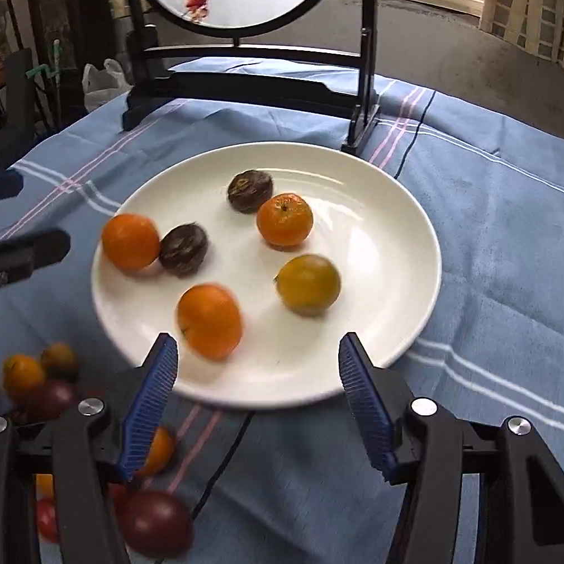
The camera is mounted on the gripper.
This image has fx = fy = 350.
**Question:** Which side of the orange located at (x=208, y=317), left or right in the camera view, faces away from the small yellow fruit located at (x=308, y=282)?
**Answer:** Left.

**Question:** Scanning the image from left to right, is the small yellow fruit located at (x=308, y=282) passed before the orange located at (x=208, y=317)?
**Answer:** No.

